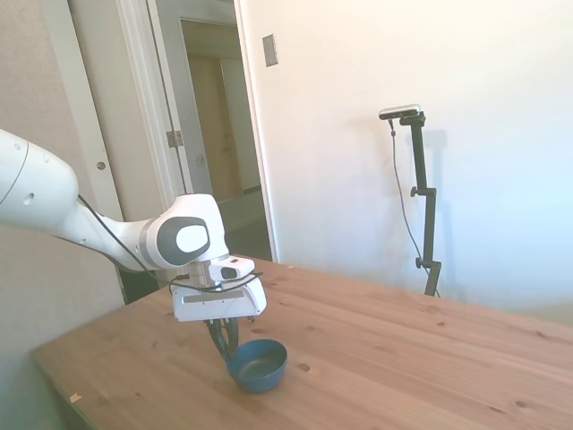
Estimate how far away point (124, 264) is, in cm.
65.1
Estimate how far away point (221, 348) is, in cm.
72.3
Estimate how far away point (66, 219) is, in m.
0.486
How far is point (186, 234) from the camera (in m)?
0.611
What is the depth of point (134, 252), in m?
0.619
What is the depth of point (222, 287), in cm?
69.6
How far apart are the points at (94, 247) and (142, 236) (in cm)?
8.6
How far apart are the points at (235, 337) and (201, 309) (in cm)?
8.9
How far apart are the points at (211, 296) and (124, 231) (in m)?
0.208
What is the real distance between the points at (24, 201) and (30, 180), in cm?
2.6
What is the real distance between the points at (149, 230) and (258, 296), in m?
0.234
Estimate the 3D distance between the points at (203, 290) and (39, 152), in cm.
36.9
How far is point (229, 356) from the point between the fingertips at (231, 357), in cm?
1.4
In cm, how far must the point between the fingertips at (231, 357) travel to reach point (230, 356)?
1.6
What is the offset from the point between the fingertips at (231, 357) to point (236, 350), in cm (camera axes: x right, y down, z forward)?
1.1, -1.4, 0.1
